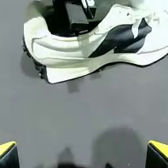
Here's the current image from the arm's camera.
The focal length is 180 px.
Operator: Is point column 143, row 140 farther from the camera than point column 166, row 66, or is it the other way around? Answer in JSON.
Robot: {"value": "point column 166, row 66"}
Operator: Say the depth of point column 97, row 113. (in inches) Answer in JSON.
Robot: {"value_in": 10.3}
Operator: If I'm looking through this camera, how far away is the shoe at column 103, row 37? (in inches) Answer in JSON.
Robot: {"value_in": 8.9}
Operator: Tell which is farther away: point column 63, row 54 or point column 69, row 78. Answer in JSON.
Robot: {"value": "point column 69, row 78"}
Operator: What distance separates the shoe at column 103, row 37 from point column 105, row 89? (in inches) Answer in JSON.
Robot: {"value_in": 3.4}
